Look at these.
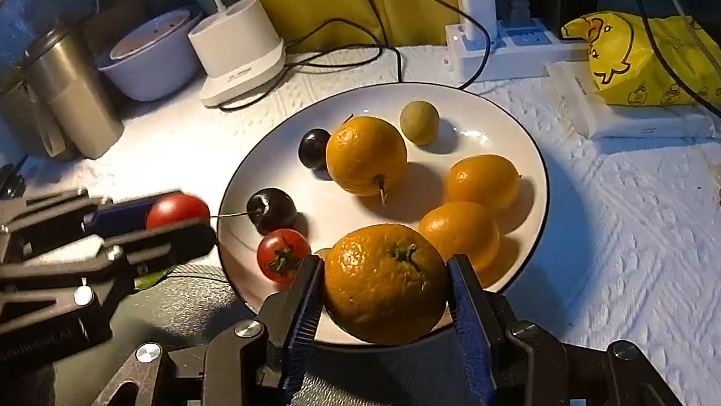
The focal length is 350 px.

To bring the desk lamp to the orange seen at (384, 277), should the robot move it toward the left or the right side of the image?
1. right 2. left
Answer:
1
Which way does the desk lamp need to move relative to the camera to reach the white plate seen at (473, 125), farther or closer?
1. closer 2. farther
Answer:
1
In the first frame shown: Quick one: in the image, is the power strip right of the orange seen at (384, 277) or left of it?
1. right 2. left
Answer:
1
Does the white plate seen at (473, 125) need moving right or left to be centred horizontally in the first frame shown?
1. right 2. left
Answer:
2
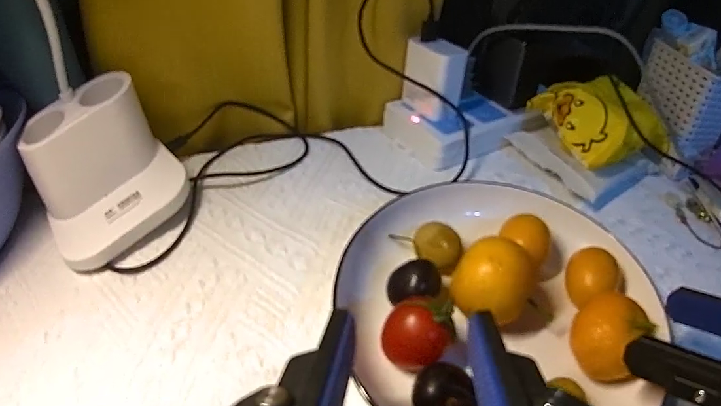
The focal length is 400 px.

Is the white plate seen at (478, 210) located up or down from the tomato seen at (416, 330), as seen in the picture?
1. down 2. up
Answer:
2
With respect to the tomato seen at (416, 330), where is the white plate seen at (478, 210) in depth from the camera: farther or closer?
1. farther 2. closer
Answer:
1
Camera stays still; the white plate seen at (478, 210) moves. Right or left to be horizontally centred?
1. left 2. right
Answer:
1
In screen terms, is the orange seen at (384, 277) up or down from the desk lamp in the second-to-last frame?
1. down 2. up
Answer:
1
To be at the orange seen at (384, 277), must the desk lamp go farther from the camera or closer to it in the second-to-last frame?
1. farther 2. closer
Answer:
2
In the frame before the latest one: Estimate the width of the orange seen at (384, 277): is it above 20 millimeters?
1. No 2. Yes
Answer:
2
